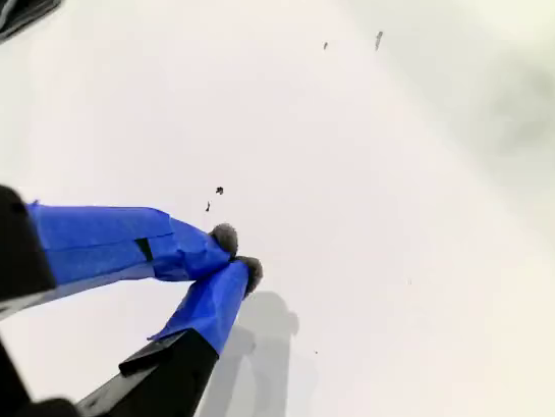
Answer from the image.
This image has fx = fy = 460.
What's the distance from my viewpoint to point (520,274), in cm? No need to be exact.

14 cm

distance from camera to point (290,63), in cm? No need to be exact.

20 cm

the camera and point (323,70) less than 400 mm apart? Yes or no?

Yes

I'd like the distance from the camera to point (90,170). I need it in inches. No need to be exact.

9 in

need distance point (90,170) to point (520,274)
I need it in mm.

187 mm

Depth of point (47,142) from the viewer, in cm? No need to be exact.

24 cm

